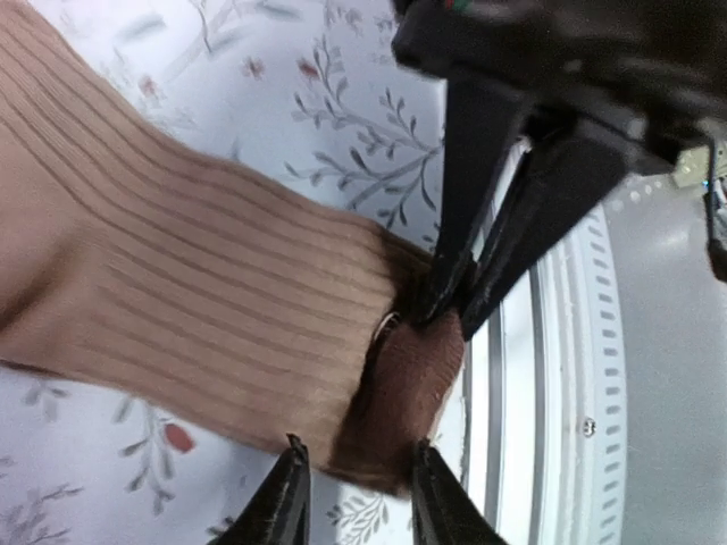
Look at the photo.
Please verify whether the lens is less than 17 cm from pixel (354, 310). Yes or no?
yes
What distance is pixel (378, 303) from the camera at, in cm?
13.2
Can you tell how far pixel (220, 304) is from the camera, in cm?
11.0
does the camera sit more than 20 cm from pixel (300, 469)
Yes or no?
no
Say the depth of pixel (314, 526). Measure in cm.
10.4
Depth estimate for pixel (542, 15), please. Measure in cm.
7.3
